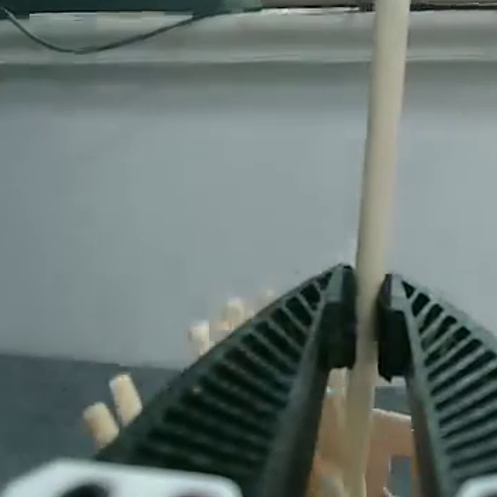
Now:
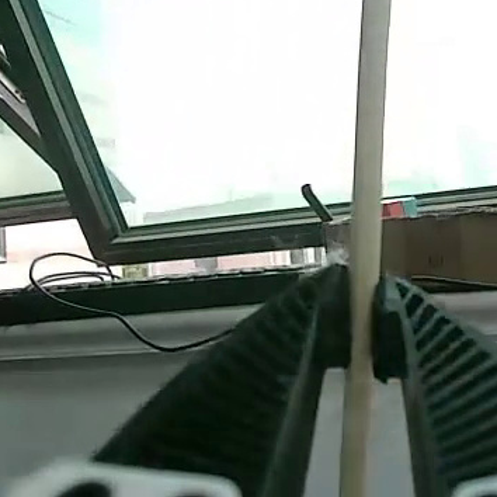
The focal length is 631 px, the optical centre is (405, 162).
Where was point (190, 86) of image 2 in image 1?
out of view
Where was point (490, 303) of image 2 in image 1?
[446, 24]
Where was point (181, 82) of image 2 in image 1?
out of view
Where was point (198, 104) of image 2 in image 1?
out of view
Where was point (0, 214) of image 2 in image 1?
out of view
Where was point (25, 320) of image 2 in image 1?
out of view
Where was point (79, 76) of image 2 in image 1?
out of view
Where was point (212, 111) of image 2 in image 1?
out of view
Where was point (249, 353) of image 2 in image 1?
on the gripper
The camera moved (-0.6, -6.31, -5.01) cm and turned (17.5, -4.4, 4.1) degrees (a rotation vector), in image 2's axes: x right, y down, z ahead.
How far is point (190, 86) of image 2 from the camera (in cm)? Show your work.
Same point in image 1: out of view, so can't triangulate
Depth ≈ 90.5 cm
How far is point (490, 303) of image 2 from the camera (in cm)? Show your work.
Same point in image 1: (446, 24)
Lens distortion: small
Without the rotation = (446, 24) rotated by (-17.5, 4.4, -4.1) degrees = (491, 214)
Parallax in y = 214 − 303 = -89 px
Pixels from centre = 214 − 162 = 52 px
Depth = (focal length × move down − pixels from centre × move ahead) ÷ parallax = (631 × (-6.31) − 52 × (-5.01)) ÷ (-89) = (-3981.61 − (-260.52)) ÷ (-89) = -3721.09 ÷ (-89) = 41.8 cm
